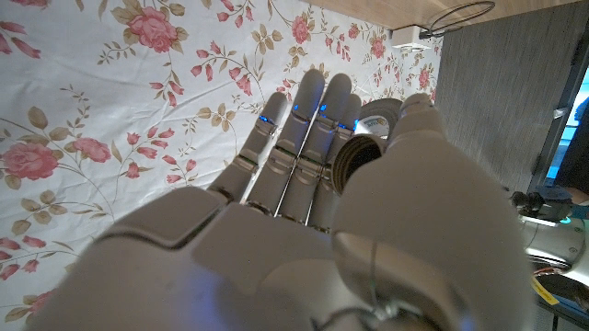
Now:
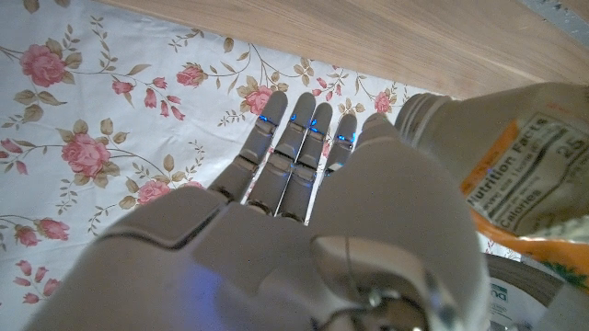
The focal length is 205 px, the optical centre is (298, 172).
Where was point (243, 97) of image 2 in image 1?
[124, 24]
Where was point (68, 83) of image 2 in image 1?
out of view
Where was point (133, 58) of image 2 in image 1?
out of view
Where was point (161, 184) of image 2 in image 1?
[36, 146]
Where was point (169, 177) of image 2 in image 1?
[46, 137]
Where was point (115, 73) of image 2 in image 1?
out of view
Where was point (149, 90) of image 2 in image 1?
out of view
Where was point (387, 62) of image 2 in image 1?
out of view
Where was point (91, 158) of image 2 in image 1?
out of view
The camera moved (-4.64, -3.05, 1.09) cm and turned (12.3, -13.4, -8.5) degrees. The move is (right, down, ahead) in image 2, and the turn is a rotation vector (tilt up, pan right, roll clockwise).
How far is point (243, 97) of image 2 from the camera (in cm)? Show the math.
Same point in image 1: (124, 24)
Lens distortion: small, but non-square pixels can throw off triangulation
Depth by eye ≈ 38.2 cm
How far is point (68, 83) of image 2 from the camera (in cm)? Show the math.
Same point in image 1: out of view, so can't triangulate
Depth by eye ≈ 29.7 cm
